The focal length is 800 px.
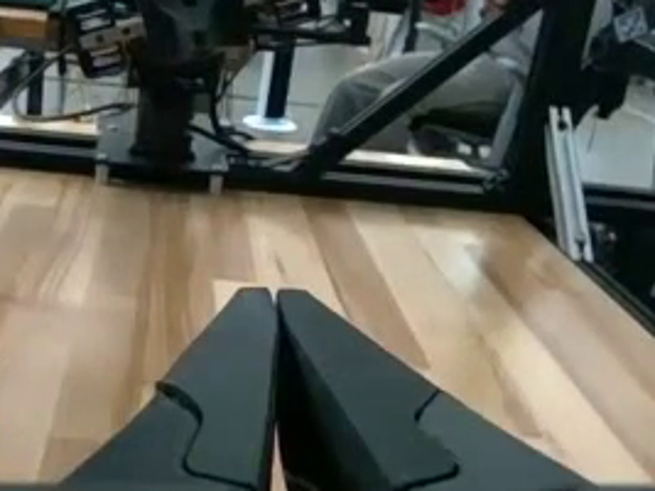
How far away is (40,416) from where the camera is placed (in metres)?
0.402

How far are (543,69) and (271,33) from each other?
0.312 meters

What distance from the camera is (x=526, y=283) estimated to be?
26.40 inches

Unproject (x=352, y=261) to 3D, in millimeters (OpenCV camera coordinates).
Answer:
(17, 12, 657)

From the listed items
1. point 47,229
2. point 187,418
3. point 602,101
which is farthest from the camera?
point 602,101

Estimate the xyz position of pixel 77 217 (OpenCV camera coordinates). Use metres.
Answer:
(-0.212, -0.024, 0.650)

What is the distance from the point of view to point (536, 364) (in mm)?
543

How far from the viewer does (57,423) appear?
15.76 inches

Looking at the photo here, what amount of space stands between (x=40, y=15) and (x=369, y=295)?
1.383 meters

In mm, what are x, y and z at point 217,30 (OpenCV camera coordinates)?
(-90, -173, 624)

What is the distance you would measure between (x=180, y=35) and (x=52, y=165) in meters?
0.199

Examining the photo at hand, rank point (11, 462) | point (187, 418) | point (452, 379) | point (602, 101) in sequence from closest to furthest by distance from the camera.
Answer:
point (187, 418), point (11, 462), point (452, 379), point (602, 101)

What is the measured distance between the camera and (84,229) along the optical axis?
630 millimetres

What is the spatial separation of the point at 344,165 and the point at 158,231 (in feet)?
0.817

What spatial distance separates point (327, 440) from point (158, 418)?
0.018m

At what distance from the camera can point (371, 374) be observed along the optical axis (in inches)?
3.18

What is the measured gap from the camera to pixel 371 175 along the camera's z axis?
0.840 metres

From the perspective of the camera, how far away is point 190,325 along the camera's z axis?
51.7 centimetres

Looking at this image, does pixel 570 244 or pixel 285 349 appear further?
pixel 570 244

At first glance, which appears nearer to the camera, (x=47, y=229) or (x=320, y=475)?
(x=320, y=475)

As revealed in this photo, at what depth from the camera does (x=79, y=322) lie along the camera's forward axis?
1.616ft

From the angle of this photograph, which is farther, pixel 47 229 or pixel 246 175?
pixel 246 175

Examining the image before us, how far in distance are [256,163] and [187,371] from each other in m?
0.705
